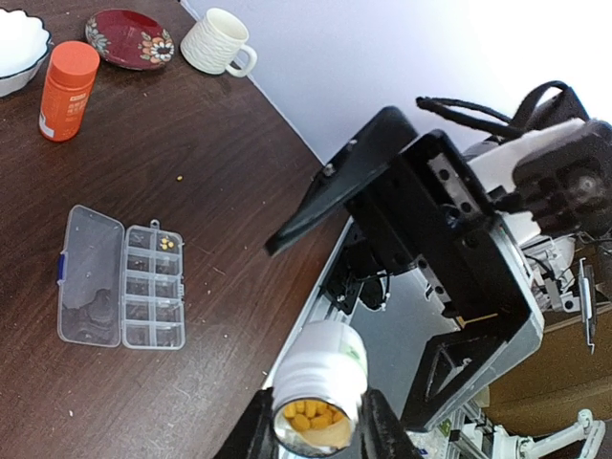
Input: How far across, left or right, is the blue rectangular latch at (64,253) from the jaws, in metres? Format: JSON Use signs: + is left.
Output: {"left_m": 0.223}
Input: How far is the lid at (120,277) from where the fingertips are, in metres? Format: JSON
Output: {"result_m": 0.271}
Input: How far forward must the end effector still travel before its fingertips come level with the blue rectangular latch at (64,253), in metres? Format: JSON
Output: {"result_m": 0.134}
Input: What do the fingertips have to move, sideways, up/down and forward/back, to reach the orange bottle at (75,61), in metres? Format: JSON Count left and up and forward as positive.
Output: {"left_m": 0.228, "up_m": 0.151, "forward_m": 0.197}
